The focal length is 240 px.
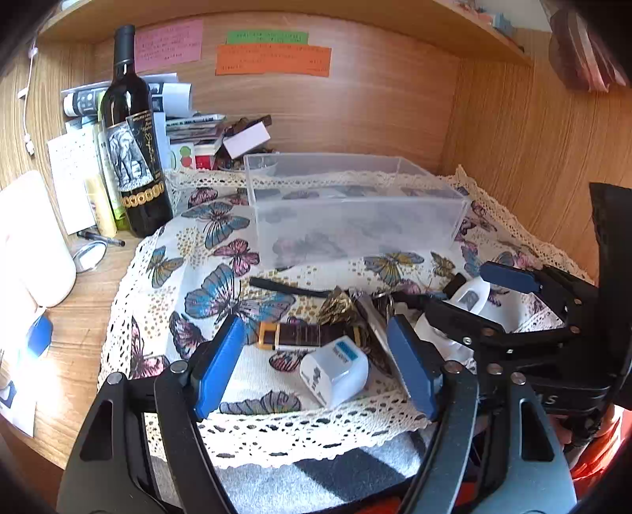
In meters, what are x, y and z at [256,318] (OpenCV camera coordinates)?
(-0.049, 0.051, 0.190)

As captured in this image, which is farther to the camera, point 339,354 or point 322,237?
point 322,237

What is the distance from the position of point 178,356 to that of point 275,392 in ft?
0.237

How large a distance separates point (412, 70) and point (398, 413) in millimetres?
577

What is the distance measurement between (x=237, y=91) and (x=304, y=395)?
45.6cm

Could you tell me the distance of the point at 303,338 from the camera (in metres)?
0.169

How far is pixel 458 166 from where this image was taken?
448mm

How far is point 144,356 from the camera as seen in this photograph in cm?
14.0

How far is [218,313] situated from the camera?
190 millimetres

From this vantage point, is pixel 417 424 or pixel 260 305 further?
pixel 260 305

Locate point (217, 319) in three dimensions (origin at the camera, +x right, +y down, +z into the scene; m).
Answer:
(-0.081, 0.052, 0.184)

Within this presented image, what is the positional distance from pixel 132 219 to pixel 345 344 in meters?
0.302

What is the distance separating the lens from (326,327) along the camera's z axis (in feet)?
0.588

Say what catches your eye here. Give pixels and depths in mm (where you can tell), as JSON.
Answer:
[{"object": "butterfly cloth", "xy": [205, 253], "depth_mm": 243}, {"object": "white jar", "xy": [31, 244]}, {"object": "clear plastic box", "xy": [356, 205]}, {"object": "brown-and-gold lighter-like bar", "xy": [296, 336], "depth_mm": 169}, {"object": "wine bottle", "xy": [134, 138], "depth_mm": 195}, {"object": "pen", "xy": [101, 238]}]

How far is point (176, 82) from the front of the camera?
8.70 inches

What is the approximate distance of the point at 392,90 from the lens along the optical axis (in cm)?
40.4

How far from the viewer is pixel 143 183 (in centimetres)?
23.2

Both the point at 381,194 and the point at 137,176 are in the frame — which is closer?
the point at 137,176
